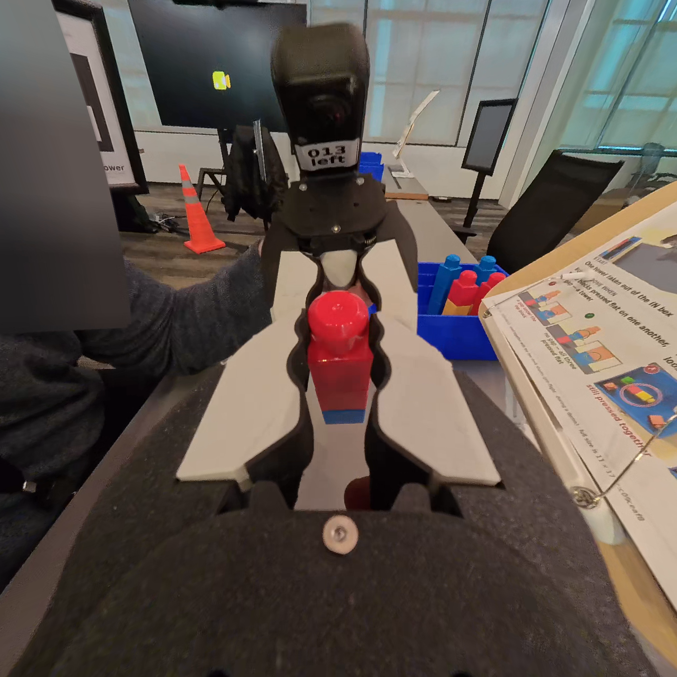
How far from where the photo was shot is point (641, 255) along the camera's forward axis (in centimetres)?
24.6

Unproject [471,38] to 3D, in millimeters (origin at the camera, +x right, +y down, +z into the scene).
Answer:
(1706, -3839, 3641)

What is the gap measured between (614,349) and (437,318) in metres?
0.240

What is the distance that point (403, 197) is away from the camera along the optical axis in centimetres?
175.5

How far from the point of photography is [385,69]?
12.602 ft

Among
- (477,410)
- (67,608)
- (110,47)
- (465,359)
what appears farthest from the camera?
(110,47)

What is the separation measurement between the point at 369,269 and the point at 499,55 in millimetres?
5503

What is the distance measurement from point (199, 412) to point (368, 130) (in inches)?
204.09

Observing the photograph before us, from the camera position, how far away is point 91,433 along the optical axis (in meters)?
0.346

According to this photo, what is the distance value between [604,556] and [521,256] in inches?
49.93

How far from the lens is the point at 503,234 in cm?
134.6

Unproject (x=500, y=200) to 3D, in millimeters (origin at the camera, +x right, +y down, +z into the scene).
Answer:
(2714, -2318, 4758)

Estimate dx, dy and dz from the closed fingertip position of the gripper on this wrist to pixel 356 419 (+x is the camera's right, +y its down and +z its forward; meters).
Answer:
(0.011, 0.063, 0.038)

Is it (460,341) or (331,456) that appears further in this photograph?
(460,341)

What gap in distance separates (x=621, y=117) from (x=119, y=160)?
6.027 metres

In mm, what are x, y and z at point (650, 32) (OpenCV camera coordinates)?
(3720, -3640, 3384)

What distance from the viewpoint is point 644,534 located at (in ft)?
0.456

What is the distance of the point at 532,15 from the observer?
3.490m

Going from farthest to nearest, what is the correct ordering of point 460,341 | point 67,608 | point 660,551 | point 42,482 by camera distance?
point 460,341 > point 42,482 > point 660,551 > point 67,608

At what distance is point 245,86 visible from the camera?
292.0 centimetres

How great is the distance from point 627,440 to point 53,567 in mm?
468

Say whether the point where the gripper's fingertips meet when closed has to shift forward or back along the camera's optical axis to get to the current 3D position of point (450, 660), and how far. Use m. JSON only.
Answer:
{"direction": "back", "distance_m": 0.105}

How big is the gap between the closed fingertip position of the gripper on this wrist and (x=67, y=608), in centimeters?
12.0

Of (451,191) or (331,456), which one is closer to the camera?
(331,456)

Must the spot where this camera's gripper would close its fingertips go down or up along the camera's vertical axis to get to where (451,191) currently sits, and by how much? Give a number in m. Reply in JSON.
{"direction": "up", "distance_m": 2.390}

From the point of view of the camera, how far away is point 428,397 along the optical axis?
0.081 m
